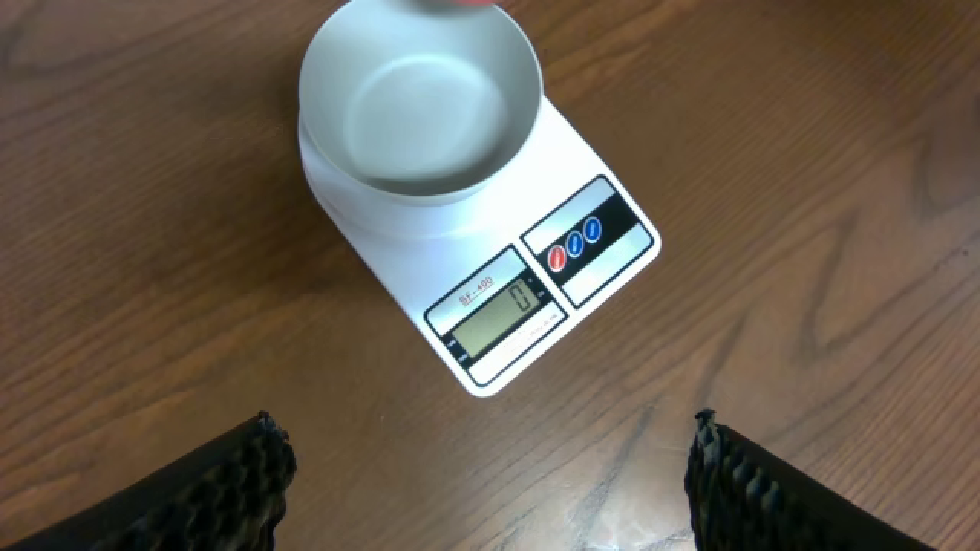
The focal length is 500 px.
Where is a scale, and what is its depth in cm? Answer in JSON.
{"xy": [498, 262], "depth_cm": 29.4}
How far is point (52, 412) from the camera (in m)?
0.28
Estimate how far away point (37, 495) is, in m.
0.27
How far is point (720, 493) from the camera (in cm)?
8.9
